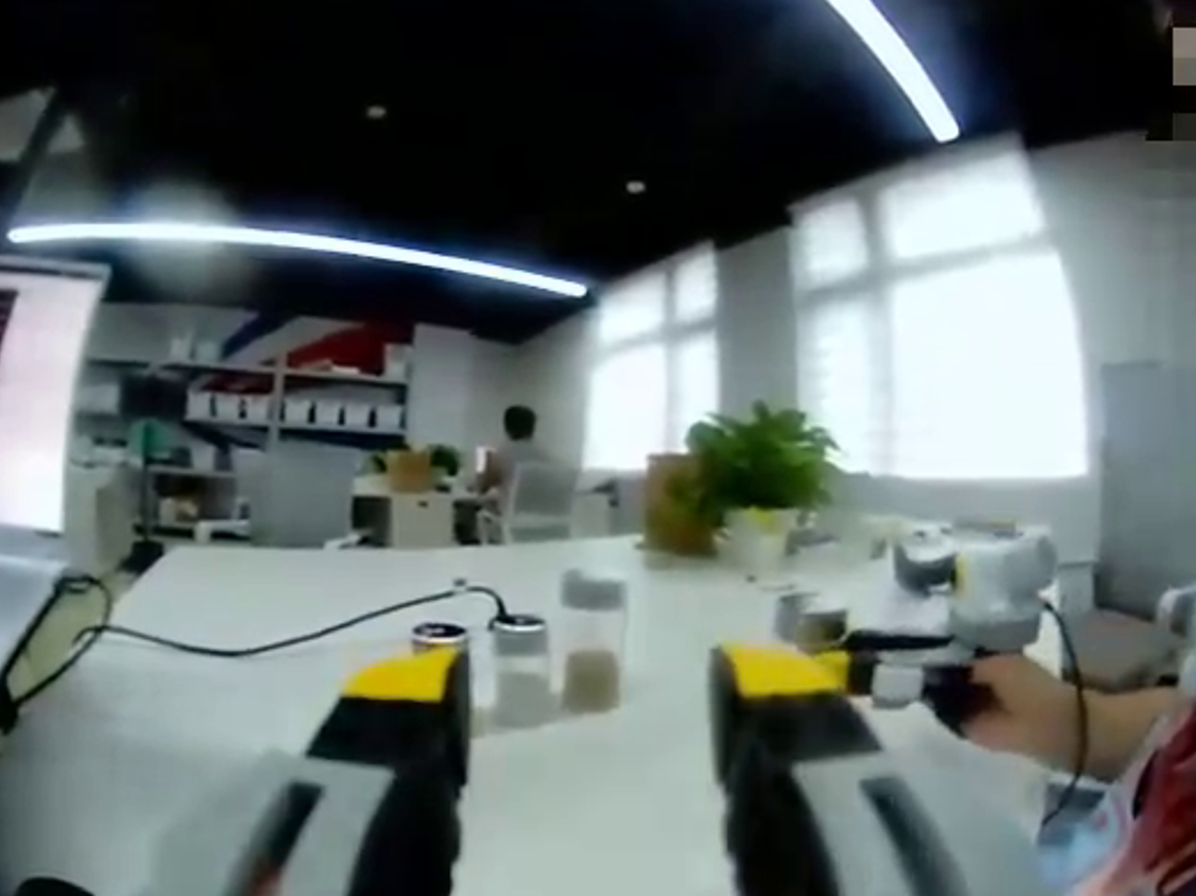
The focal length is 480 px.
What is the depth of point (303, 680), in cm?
35.8
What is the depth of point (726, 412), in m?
3.23
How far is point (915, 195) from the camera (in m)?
2.01
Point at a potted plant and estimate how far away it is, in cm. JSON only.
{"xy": [760, 467], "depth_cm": 100.5}
